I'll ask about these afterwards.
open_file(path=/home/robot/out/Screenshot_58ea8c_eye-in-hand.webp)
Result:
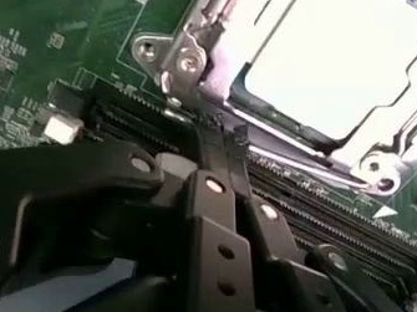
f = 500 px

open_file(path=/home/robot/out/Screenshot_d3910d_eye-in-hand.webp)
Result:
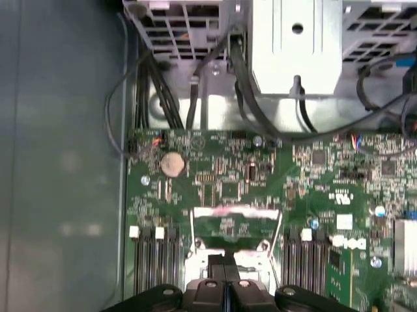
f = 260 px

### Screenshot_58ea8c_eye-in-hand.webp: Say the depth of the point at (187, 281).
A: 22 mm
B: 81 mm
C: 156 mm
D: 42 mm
B

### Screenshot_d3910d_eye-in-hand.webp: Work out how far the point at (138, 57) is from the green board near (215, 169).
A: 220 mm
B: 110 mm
B

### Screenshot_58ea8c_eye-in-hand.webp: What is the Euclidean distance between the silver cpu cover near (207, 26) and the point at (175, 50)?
12 mm.

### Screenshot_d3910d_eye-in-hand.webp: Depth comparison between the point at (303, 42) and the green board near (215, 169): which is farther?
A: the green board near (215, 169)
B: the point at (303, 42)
A

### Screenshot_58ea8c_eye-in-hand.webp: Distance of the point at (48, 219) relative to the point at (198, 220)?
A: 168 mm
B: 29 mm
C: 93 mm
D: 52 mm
B

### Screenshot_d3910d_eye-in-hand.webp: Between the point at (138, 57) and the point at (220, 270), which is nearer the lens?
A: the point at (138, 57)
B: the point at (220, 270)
B

